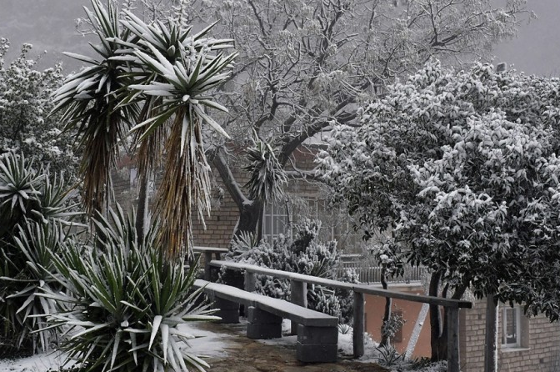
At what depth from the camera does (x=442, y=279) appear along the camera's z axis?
28.4ft

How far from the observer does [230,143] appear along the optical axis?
19691 millimetres

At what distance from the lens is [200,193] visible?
6811 mm

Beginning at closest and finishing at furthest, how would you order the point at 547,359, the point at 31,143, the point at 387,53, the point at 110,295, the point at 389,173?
1. the point at 110,295
2. the point at 389,173
3. the point at 31,143
4. the point at 387,53
5. the point at 547,359

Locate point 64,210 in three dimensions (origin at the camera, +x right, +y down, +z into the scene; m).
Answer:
(-2.74, 0.31, 9.54)

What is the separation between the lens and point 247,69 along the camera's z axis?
19.7 metres

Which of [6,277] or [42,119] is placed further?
[42,119]

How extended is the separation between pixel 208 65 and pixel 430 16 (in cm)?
1461

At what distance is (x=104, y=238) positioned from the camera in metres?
8.03

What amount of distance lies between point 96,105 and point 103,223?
1.27 metres

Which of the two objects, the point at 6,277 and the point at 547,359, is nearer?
the point at 6,277

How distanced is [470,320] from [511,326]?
7.02 ft

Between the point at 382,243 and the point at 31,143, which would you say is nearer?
the point at 382,243

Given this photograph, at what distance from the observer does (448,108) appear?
7.85 m

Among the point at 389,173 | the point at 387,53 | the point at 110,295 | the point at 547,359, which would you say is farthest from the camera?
the point at 547,359

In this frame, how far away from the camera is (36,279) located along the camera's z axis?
8271 millimetres

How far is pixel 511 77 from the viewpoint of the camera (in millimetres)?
8378

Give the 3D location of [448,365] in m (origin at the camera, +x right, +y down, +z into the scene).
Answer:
(1.58, 1.69, 7.13)

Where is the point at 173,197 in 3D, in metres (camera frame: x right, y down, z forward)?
(-0.92, 0.10, 6.51)

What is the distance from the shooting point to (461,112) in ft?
25.6

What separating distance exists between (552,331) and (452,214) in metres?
18.8

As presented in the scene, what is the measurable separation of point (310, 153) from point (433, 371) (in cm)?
1407

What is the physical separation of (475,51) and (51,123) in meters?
13.4
